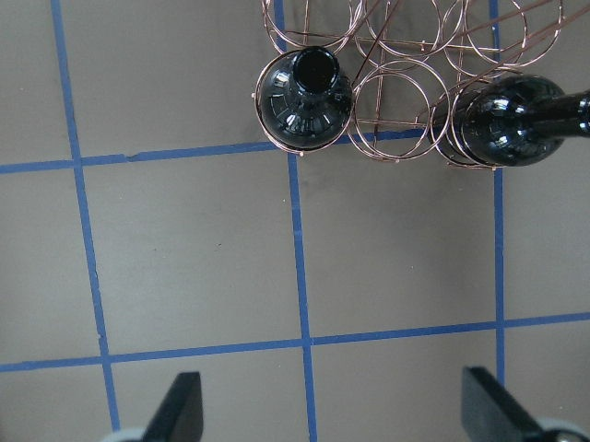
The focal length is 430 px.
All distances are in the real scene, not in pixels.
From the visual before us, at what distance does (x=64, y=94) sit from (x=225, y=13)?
0.20m

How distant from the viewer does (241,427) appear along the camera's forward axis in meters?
0.54

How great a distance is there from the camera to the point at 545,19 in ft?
1.56

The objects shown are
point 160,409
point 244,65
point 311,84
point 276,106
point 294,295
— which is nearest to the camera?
point 160,409

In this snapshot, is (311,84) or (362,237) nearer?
(311,84)

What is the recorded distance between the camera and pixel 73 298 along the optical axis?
506 millimetres

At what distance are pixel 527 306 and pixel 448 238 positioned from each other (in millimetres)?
133

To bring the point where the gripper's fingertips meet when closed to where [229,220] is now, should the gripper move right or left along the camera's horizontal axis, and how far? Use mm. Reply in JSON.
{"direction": "left", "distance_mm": 94}

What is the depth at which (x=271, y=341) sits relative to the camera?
1.705ft

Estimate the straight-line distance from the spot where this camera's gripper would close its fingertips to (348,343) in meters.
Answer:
0.38

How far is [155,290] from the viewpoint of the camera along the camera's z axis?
50.7cm

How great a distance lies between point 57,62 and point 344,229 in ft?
1.22

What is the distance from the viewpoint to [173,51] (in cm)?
47.0

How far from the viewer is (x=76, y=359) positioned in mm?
517

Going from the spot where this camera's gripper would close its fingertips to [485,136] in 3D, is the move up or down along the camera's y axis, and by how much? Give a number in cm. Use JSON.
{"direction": "up", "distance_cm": 12.5}

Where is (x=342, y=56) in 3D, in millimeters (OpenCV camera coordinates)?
(47, -180, 474)

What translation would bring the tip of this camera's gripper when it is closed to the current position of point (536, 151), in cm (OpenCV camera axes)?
(16.7, -11.0, 16.1)

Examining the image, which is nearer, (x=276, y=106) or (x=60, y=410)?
(x=276, y=106)

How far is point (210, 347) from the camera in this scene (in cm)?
51.9

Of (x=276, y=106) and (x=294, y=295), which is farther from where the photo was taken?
(x=294, y=295)

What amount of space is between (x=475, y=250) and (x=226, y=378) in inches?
13.41

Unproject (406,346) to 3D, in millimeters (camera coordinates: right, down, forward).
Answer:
(130, 158, 524)

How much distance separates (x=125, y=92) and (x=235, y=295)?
263 millimetres

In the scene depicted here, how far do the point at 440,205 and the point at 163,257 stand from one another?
1.085 feet

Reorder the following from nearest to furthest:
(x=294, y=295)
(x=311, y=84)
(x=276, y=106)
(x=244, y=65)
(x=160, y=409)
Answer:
(x=160, y=409) < (x=311, y=84) < (x=276, y=106) < (x=244, y=65) < (x=294, y=295)

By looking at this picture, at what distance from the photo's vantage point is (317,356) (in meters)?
0.52

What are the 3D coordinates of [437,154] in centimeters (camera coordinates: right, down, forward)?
(15.8, -7.4, 49.2)
